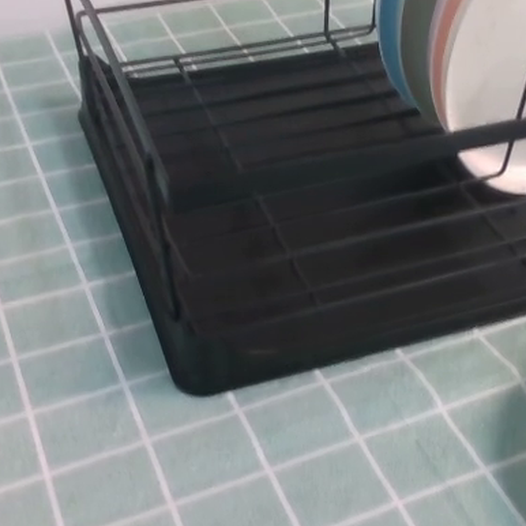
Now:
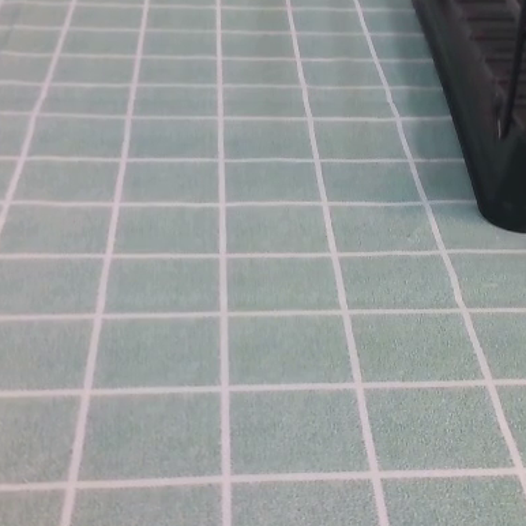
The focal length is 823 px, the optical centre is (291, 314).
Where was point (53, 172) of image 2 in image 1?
out of view
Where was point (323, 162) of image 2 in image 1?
[21, 360]
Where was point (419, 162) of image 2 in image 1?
[112, 335]
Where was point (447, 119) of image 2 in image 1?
[131, 274]
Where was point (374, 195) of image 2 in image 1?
[75, 387]
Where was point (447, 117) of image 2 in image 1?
[131, 272]
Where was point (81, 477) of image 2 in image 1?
out of view
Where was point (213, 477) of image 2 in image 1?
out of view
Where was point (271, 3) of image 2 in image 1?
out of view
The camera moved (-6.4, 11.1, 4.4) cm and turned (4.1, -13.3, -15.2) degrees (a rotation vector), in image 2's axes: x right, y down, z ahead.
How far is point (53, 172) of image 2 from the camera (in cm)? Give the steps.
Match in image 1: out of view, so can't triangulate
Depth by eye ≈ 42.3 cm
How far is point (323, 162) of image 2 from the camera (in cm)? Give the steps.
Match in image 1: (21, 360)
Lens distortion: small
With the camera's turn undone = (21, 360) rotated by (-4.1, 13.3, 15.2) degrees = (208, 370)
Disparity in y = 370 - 162 = 208 px
Pixels from centre = 370 - 314 = 56 px
Depth = (focal length * move down - pixels from centre * move ahead) / disparity = (823 * 11.1 - 56 * 4.4) / 208 = (9135.3 - 246.4) / 208 = 8888.9 / 208 = 42.7 cm
